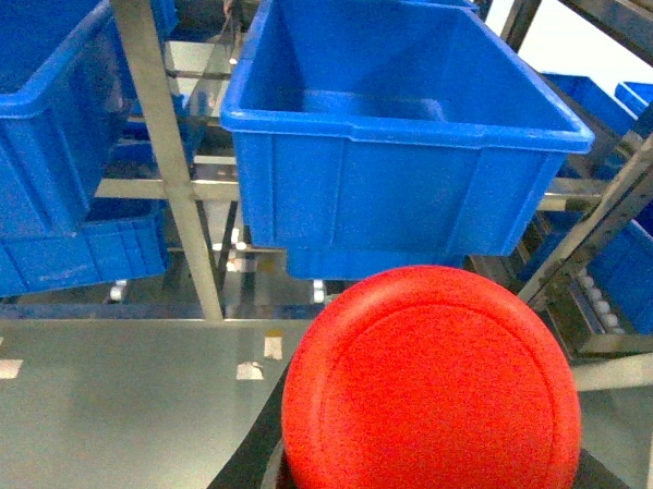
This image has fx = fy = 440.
Operator: Between the surface at column 470, row 235 and the surface at column 619, row 276, which is nearer the lens?
Robot: the surface at column 470, row 235
Operator: Quick check: how far is the surface at column 445, row 195 from the surface at column 160, row 182? Measure in m.
Robot: 0.381 m
Operator: Check whether the distance from the camera to the surface at column 71, row 60 exceeds 0.24 m. Answer yes or no.
Robot: yes
